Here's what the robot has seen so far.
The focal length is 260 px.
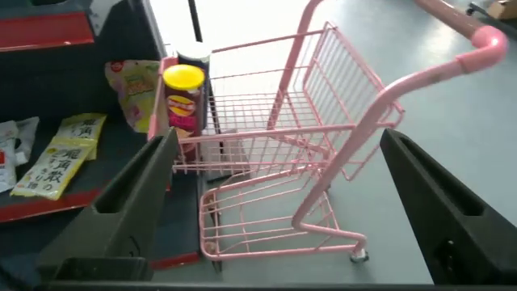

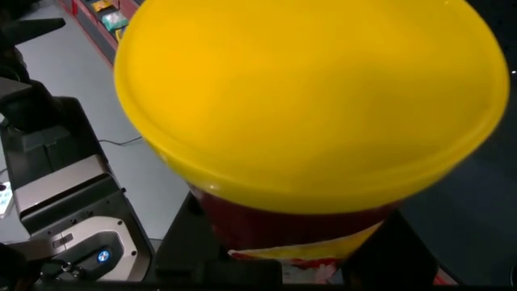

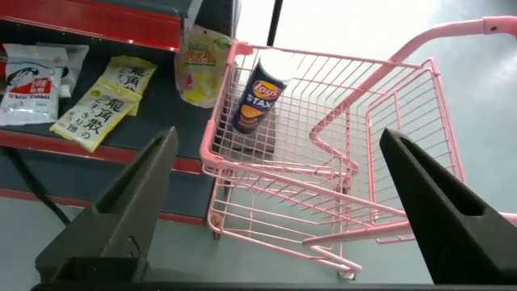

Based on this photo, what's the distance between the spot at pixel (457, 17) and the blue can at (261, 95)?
247.9 centimetres.

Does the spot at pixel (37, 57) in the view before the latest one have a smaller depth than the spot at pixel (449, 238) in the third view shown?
No.

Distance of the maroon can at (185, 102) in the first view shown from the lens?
46.9 centimetres.

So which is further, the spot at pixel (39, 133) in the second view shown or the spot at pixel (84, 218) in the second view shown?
The spot at pixel (39, 133) in the second view shown.

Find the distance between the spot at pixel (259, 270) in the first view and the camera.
101.2 centimetres.

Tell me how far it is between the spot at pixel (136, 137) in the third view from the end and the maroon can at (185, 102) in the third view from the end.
38.5 centimetres.

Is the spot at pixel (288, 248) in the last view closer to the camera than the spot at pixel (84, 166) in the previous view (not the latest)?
No.

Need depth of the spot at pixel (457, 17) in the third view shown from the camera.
212.3 centimetres.

